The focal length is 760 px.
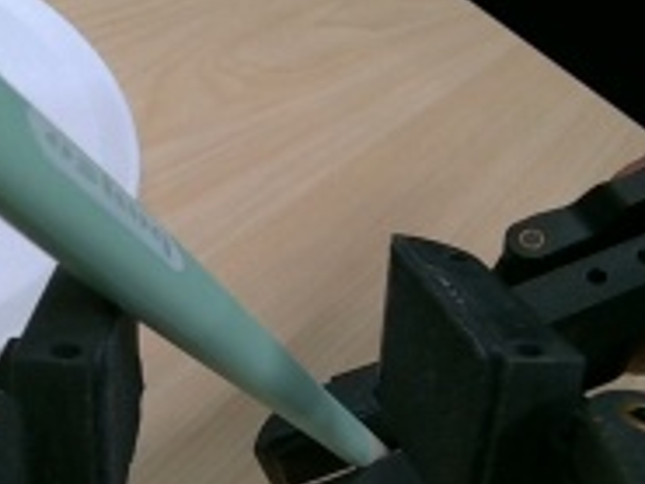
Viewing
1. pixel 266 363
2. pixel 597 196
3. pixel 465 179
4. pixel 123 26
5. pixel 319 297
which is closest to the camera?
pixel 266 363

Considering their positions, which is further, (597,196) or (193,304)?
(597,196)

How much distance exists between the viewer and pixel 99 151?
0.812ft

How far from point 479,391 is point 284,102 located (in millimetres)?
265

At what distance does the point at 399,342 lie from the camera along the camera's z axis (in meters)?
0.10

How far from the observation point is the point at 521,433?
0.08 m

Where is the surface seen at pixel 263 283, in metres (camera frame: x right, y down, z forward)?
(-0.021, 0.014, 0.256)

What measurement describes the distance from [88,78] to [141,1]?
0.09m

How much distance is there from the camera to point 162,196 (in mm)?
262

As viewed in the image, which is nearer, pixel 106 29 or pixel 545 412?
pixel 545 412

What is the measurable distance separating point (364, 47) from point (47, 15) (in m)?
0.17

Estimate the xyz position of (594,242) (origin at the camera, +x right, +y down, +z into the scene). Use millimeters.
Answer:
(53, 0, 160)

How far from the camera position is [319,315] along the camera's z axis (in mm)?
258

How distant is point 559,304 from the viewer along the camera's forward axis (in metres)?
0.15

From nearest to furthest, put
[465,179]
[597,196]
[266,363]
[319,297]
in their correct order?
1. [266,363]
2. [597,196]
3. [319,297]
4. [465,179]

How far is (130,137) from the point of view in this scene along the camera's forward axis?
257 mm

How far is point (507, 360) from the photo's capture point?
3.15 inches

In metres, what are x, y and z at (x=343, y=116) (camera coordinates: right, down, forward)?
(0.008, -0.056, 0.348)

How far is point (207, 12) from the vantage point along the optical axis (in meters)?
0.36

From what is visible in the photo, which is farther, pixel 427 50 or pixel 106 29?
pixel 427 50

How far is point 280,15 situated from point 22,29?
0.15m

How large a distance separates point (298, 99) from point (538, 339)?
0.27 m

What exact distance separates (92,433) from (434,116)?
1.071ft
